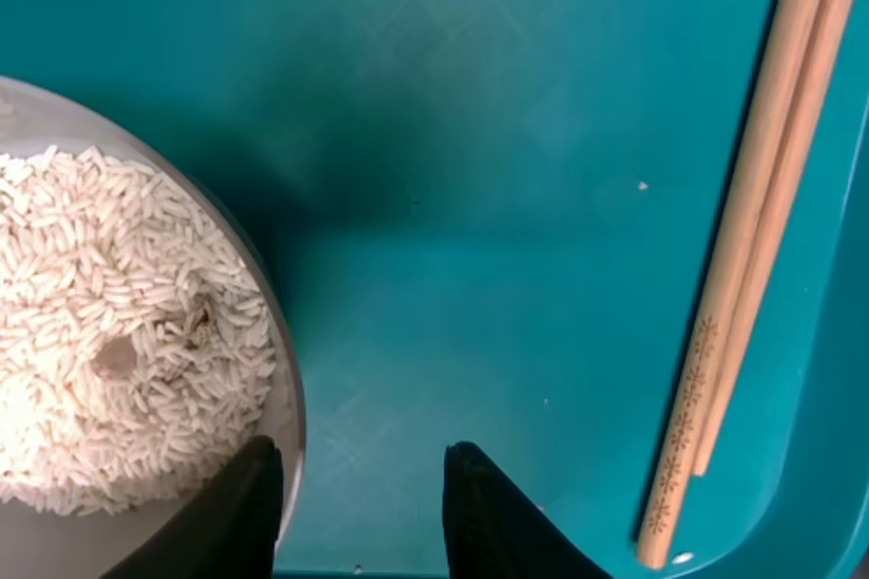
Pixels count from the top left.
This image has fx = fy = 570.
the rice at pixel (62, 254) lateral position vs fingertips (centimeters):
left: 7.0
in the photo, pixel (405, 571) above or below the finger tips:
below
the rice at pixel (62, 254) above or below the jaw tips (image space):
above
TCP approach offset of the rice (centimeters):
4.9
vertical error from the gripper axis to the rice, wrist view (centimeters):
up: 1.7
